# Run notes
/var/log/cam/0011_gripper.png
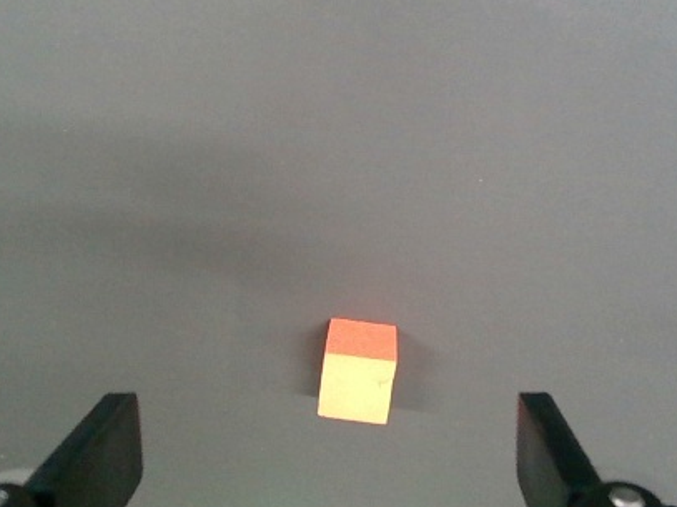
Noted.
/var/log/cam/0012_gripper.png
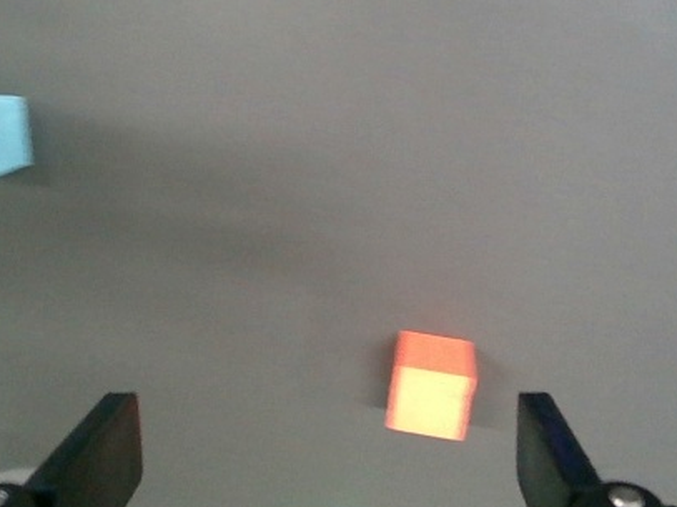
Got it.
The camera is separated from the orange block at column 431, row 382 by 53 centimetres.
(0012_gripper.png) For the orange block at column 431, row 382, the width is 7 centimetres.
